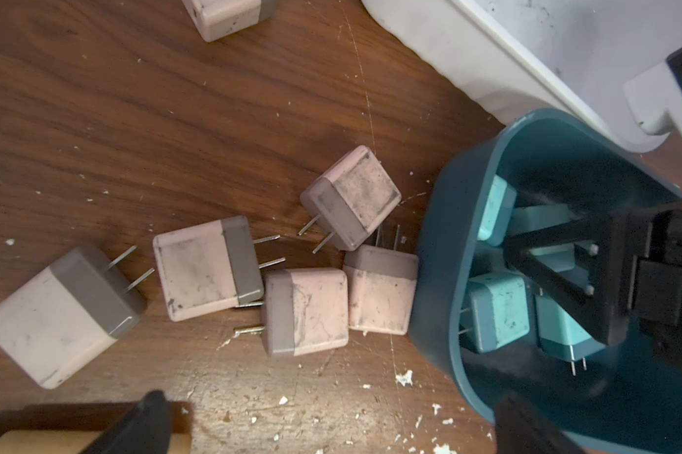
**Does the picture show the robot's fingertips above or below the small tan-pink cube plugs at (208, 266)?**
Below

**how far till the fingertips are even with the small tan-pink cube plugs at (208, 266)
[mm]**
67 mm

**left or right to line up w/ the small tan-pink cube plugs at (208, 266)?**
Left

